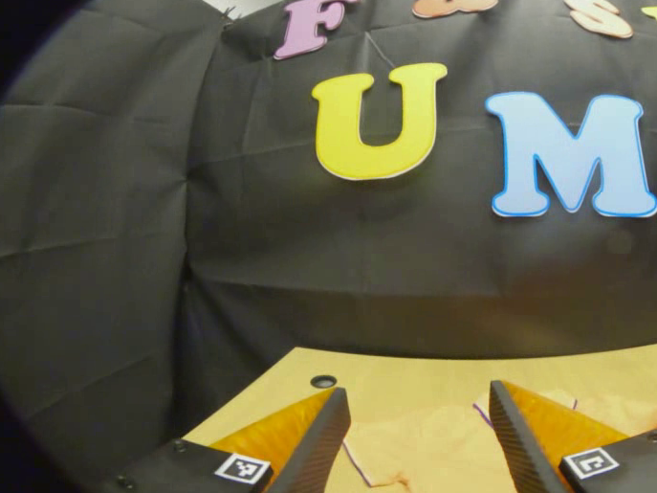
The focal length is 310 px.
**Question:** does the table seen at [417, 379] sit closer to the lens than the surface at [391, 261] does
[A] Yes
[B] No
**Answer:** A

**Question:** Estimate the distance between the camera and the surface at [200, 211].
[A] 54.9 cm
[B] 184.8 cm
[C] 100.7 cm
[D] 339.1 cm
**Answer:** C

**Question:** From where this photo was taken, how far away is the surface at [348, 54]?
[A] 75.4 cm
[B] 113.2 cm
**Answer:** A

